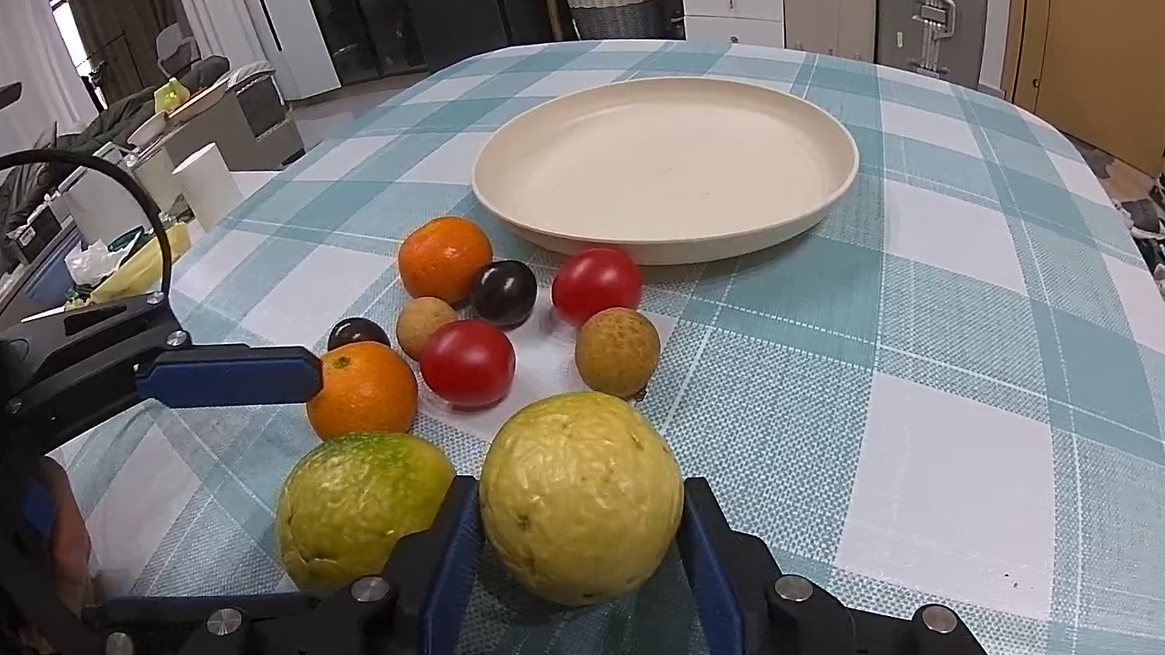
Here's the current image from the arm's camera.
Looking at this photo, what's the depth of the cream plate at <668, 170>? About 268 millimetres.
open gripper how much for the red tomato at <465, 361>? About 32 millimetres.
Tell me: the brown round fruit at <618, 350> or the larger orange at <447, 252>, which is nearer the camera? The brown round fruit.
What depth does the camera see the red tomato at <465, 361> at? About 165 millimetres.
